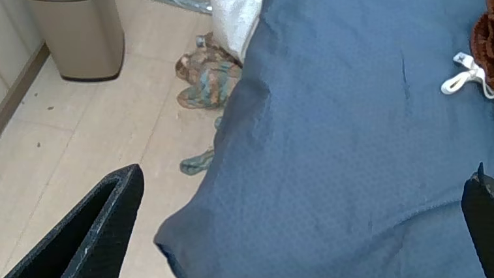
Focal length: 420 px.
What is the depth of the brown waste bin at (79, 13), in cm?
95.4
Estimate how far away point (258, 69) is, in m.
0.480
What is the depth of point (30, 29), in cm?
96.1
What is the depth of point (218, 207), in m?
0.423
